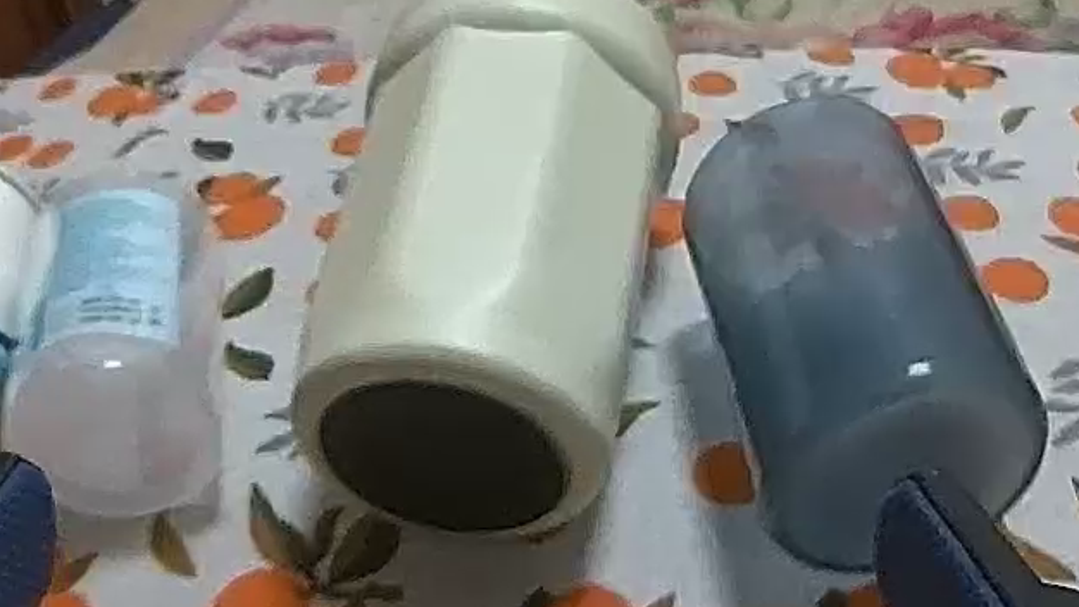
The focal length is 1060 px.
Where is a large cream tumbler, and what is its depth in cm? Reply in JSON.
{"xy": [459, 397], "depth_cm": 20.3}
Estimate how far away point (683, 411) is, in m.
0.263
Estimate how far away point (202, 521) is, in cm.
25.0
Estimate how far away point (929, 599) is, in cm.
9.6
